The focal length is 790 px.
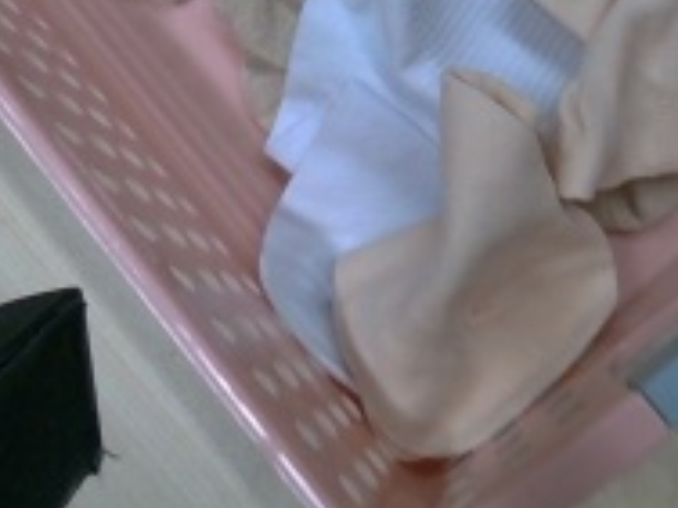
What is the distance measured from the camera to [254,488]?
24.3 cm

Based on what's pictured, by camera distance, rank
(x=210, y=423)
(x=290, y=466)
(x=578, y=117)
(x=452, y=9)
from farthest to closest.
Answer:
1. (x=210, y=423)
2. (x=452, y=9)
3. (x=578, y=117)
4. (x=290, y=466)

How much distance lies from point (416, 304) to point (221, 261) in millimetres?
55

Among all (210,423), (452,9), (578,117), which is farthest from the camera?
(210,423)

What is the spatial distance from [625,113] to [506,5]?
0.048 m

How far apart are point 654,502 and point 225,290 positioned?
0.454ft

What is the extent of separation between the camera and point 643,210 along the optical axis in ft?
0.715

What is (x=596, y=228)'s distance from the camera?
216 millimetres

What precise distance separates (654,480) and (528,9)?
0.465ft

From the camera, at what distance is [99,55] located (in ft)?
0.852

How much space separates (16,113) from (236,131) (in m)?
0.086

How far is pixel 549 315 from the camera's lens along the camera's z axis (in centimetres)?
20.8

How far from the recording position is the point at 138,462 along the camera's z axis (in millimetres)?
251

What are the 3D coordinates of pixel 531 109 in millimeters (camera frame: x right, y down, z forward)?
(48, -36, 192)

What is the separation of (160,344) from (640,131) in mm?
157

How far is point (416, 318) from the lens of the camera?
20.2 centimetres

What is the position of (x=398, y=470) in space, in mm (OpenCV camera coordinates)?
(16, 56, 202)

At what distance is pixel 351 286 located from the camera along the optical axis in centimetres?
22.1

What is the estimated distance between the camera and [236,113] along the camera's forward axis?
25.2 cm

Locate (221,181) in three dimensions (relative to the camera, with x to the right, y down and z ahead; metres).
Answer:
(-0.036, -0.023, 0.251)

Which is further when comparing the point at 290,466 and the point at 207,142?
the point at 207,142

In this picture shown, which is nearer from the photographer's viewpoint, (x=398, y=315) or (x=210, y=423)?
(x=398, y=315)
